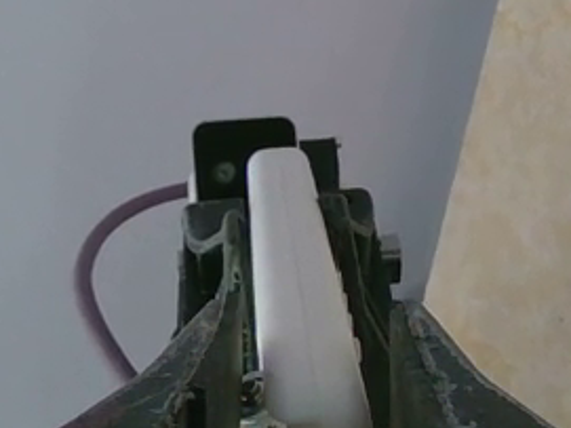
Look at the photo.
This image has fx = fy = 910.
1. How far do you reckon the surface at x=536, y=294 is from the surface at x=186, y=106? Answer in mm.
272 millimetres.
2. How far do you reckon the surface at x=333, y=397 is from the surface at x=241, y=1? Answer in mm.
512 millimetres.
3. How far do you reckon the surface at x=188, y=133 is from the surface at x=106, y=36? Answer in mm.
90 millimetres.
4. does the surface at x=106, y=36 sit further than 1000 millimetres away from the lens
No.
